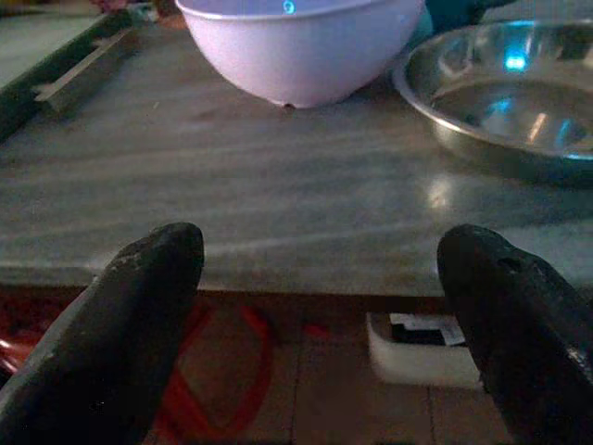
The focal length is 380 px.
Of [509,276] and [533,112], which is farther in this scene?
[533,112]

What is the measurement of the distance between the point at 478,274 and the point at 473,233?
0.045ft

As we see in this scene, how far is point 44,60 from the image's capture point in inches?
10.99

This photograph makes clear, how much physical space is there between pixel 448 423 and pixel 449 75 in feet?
2.441

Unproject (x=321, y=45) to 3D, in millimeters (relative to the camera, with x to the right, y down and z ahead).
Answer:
(10, -80, 170)

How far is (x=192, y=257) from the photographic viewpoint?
0.096 meters

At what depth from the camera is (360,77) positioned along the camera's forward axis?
0.196 meters

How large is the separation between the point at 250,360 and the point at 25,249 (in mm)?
708

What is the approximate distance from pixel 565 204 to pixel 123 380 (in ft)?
0.560

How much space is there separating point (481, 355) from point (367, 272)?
7.0 centimetres

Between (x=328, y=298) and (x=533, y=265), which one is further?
(x=328, y=298)

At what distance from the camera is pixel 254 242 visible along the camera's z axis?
0.163m

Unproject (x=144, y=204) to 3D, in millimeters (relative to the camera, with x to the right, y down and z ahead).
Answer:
(-78, -10, 189)

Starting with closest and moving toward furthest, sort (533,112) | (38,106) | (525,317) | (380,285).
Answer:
(525,317)
(380,285)
(533,112)
(38,106)

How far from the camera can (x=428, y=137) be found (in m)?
0.195

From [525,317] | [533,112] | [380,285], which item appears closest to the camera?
[525,317]

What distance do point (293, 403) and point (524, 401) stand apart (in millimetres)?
819

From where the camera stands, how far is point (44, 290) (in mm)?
170

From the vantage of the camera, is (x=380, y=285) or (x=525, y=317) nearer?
(x=525, y=317)

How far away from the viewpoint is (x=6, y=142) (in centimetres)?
24.3

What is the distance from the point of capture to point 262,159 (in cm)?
20.4

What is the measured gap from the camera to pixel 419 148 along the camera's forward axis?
0.190 m

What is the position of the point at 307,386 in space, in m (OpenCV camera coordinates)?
(0.016, 0.354, 0.822)
